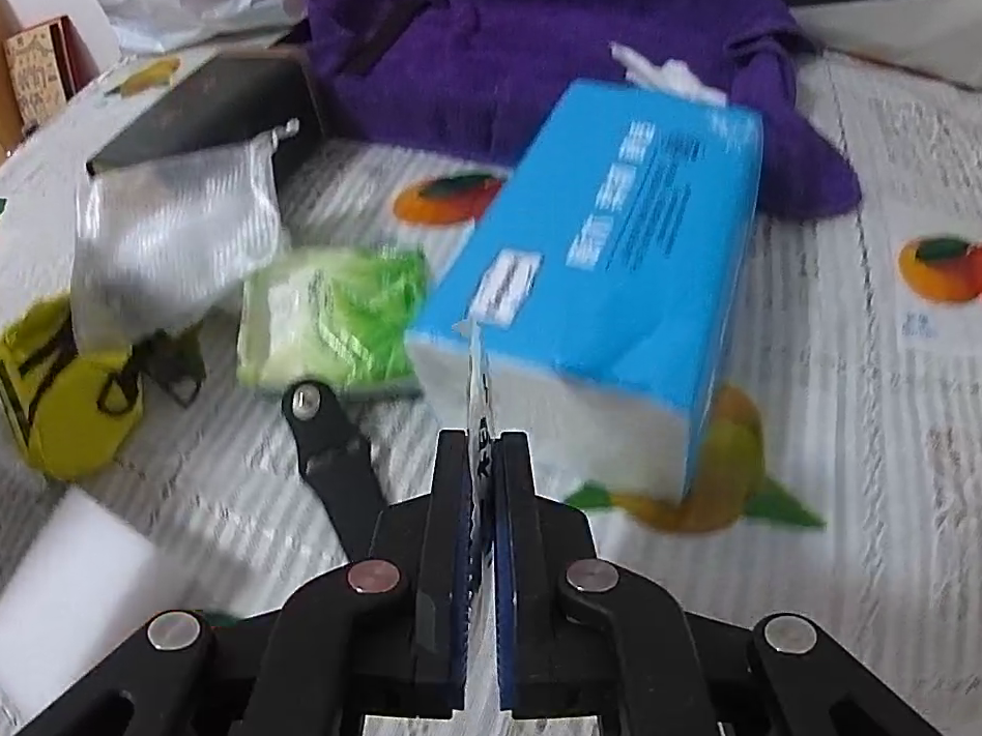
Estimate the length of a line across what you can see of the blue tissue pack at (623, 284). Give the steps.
Real size ≈ 8.6 cm
Edge pixels: (468, 242), (731, 314)
Size in the image = √((731 - 468)² + (314 - 242)²) = 273 px
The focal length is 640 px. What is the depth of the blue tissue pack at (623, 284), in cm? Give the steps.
Distance from the camera = focal length · real size / size in the image = 640 · 8.6 / 273 = 20.2 cm
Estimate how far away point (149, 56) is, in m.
0.556
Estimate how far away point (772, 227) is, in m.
0.273
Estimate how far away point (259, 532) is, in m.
0.202
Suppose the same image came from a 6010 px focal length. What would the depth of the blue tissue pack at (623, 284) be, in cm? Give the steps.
Distance from the camera = focal length · real size / size in the image = 6010 · 8.6 / 273 = 189.3 cm
